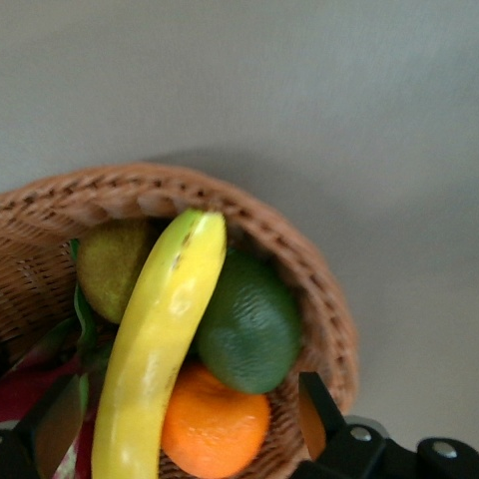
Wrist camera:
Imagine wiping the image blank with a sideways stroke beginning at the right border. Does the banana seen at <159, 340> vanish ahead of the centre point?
no
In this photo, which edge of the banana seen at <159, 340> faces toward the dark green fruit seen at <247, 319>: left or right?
right
